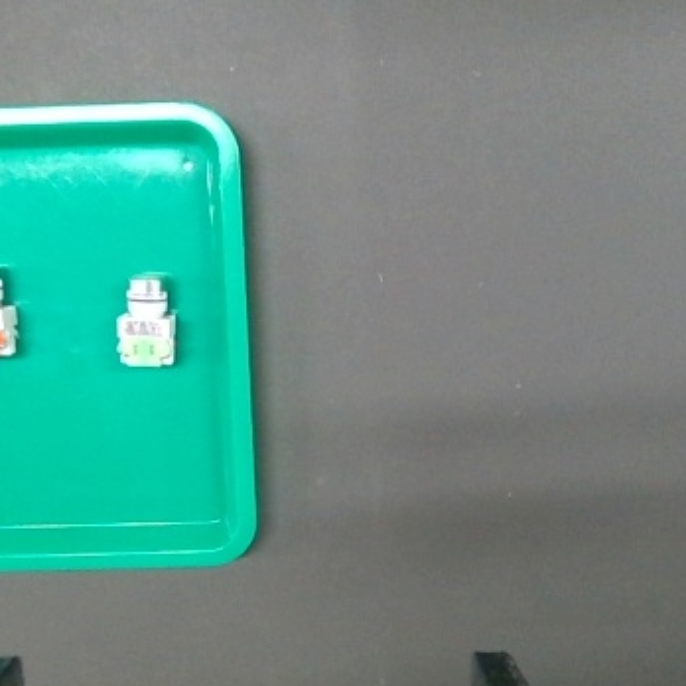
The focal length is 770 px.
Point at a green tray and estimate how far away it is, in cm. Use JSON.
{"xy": [54, 456], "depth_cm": 58.7}
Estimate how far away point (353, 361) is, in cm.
57.0
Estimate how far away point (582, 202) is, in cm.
54.1
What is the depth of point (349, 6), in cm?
51.0
